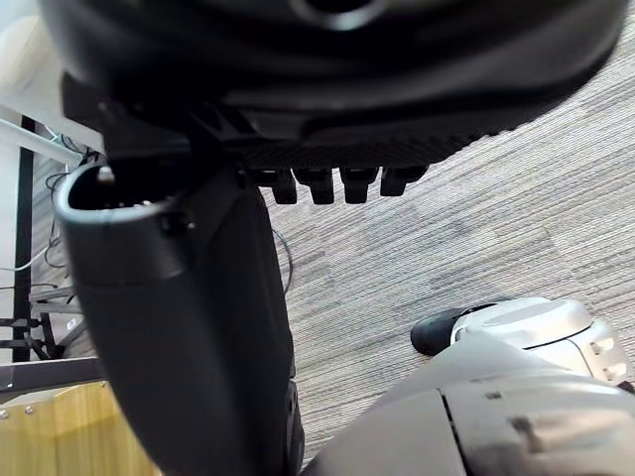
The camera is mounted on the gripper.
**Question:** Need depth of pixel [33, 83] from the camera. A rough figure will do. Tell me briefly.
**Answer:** 0.62 m or so.

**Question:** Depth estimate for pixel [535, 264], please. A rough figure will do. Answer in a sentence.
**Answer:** I'd estimate 0.50 m.

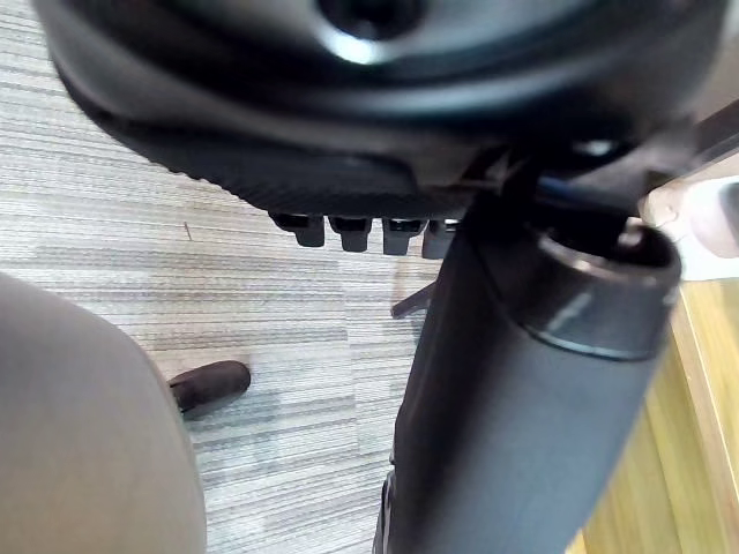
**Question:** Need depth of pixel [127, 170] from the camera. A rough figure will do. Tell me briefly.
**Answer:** 0.53 m or so.

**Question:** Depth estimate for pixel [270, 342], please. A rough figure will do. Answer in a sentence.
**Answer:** I'd estimate 0.56 m.

